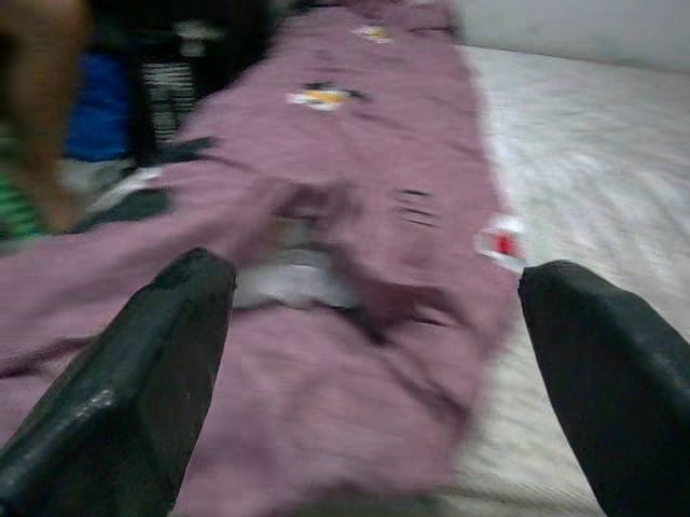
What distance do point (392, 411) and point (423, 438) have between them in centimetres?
2.1

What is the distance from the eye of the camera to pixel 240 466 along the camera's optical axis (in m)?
0.245

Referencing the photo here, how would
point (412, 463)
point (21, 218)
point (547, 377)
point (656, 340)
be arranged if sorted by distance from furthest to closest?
point (21, 218) > point (412, 463) > point (547, 377) > point (656, 340)

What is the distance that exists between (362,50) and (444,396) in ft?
3.063

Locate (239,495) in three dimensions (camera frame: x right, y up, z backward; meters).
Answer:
(-0.058, -0.133, -0.241)

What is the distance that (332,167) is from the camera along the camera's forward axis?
0.543 metres

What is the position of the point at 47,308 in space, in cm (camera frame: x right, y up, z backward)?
(-19.2, -3.6, -28.4)

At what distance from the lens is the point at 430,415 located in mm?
246

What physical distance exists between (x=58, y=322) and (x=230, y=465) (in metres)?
0.144

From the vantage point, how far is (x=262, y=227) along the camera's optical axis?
313mm

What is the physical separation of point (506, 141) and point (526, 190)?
7.10 inches

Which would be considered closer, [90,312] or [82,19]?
[90,312]

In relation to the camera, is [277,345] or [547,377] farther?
[277,345]

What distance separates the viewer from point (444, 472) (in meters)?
0.234

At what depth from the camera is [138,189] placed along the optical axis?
452 millimetres

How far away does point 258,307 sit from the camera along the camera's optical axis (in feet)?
1.112

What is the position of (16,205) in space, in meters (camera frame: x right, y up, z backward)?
(-0.749, 0.110, -1.004)

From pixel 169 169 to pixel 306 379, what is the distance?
33.5cm

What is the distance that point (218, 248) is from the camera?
0.315 metres

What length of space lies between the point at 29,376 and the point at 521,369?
1.111 feet

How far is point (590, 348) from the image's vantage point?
7.4 centimetres

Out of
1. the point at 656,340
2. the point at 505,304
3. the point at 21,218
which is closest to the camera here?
the point at 656,340

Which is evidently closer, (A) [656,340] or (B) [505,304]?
(A) [656,340]
